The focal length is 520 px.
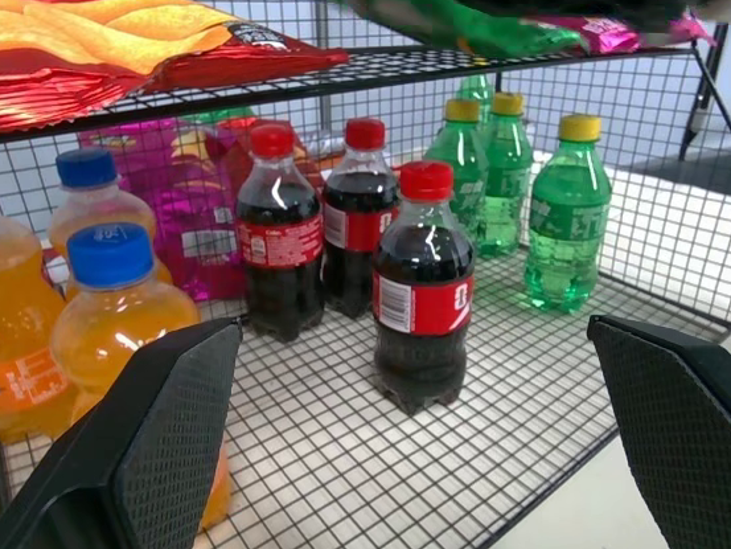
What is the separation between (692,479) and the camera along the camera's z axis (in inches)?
2.78

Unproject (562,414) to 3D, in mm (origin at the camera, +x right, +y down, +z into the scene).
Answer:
(125, 90, 328)

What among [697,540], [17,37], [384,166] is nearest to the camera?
[697,540]

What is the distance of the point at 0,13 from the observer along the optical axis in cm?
13.5

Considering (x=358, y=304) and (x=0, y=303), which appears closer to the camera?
(x=0, y=303)

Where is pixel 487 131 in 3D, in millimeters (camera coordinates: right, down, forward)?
(113, -132, 484)

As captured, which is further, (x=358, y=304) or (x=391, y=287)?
(x=358, y=304)

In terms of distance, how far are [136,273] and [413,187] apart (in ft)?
0.482

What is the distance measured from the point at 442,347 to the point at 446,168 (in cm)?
10.2

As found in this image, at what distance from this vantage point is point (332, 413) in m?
0.330

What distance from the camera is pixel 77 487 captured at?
55 millimetres

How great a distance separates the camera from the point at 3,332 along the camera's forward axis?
0.862ft

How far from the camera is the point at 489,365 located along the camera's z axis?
371mm

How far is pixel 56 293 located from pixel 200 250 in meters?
0.154

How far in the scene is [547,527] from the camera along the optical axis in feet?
0.838

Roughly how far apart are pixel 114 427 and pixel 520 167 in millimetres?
462

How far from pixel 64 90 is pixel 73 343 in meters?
0.105

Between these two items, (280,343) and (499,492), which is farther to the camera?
(280,343)

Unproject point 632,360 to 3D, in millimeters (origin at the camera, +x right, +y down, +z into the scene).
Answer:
(45, 15, 87)

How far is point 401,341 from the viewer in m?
0.302

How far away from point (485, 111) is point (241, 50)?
1.257 feet

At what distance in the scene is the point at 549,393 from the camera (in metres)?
0.345

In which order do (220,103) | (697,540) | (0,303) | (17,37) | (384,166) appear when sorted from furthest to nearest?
(384,166), (0,303), (220,103), (17,37), (697,540)
